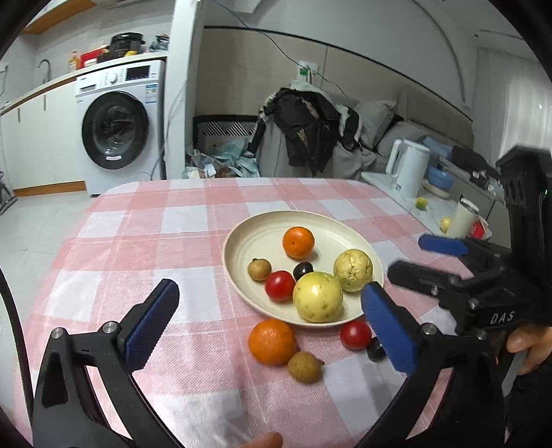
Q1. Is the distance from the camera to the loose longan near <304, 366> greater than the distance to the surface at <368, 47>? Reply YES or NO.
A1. NO

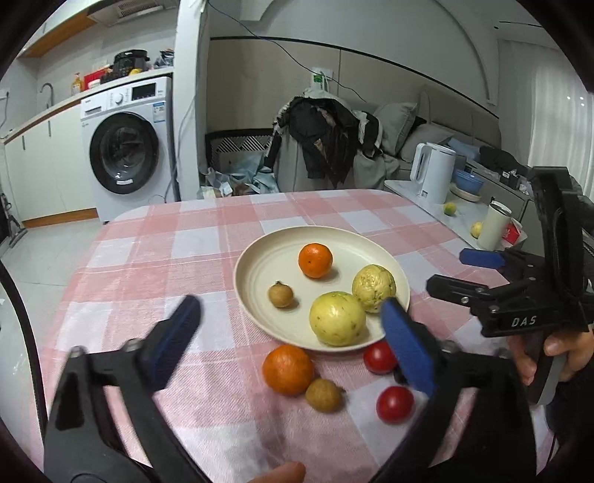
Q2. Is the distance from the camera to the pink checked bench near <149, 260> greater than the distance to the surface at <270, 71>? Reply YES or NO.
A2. NO

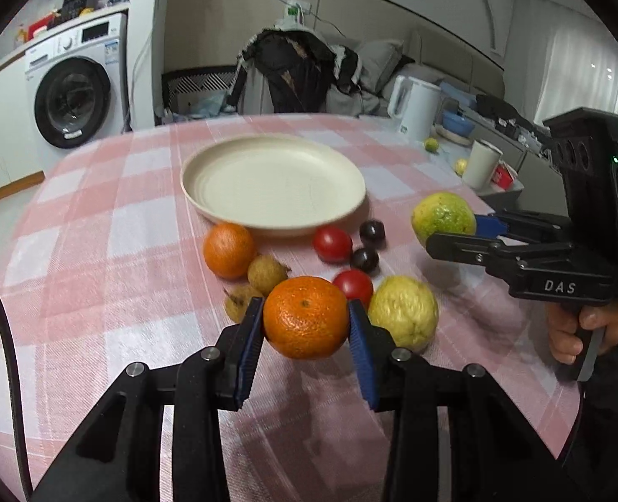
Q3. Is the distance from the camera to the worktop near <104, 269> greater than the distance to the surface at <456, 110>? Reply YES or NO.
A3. NO

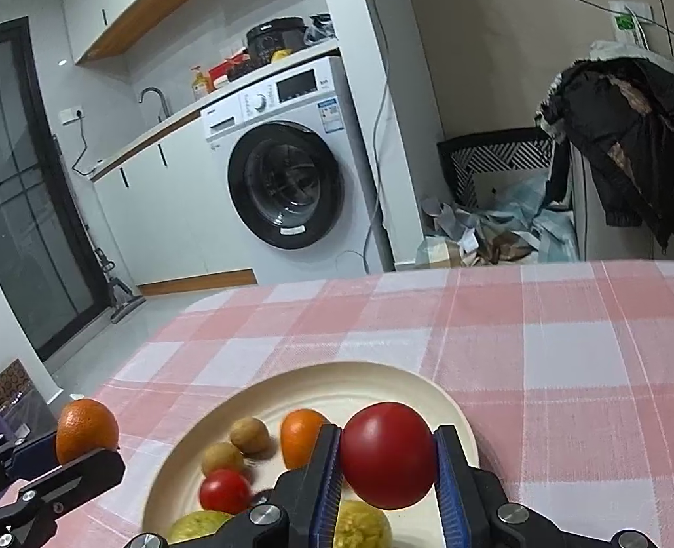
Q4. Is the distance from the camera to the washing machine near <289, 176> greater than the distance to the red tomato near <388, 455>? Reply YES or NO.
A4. YES

